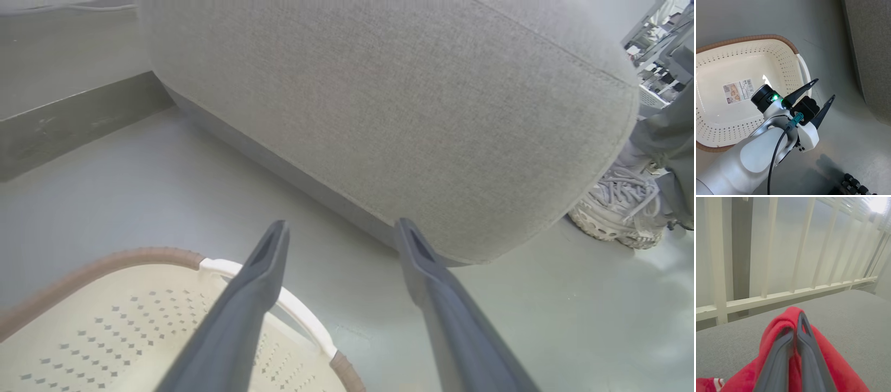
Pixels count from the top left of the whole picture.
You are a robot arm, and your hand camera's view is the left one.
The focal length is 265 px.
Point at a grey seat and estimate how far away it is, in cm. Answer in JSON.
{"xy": [406, 109], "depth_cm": 23.3}
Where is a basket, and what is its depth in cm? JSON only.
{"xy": [109, 327], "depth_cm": 19.2}
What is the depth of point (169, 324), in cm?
22.8
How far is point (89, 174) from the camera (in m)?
0.36
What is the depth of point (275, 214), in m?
0.42
